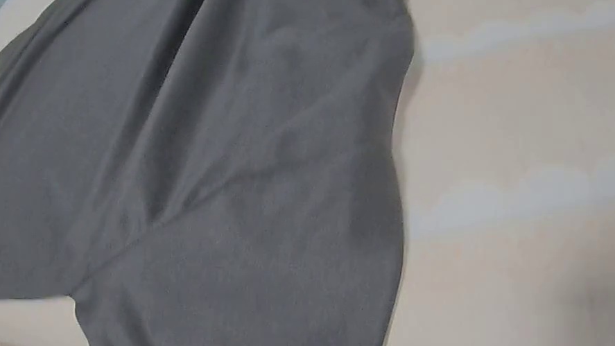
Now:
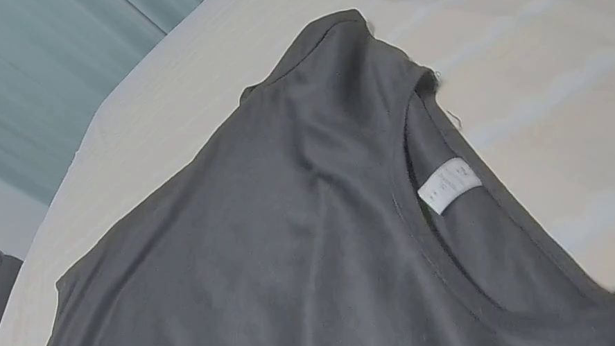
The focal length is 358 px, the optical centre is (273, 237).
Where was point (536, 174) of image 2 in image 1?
out of view
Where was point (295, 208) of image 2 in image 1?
out of view
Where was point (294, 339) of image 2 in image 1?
[182, 27]
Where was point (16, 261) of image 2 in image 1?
out of view
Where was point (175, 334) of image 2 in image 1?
[92, 52]
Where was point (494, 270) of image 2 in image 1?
out of view
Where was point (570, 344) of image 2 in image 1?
[381, 5]
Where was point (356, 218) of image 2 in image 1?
out of view
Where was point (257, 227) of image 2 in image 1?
out of view
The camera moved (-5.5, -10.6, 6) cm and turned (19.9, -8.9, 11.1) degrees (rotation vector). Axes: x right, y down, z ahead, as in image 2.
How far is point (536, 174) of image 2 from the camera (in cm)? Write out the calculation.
Same point in image 1: out of view, so can't triangulate
Depth ≈ 15.5 cm
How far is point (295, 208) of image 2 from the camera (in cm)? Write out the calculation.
Same point in image 1: out of view, so can't triangulate
Depth ≈ 24.7 cm
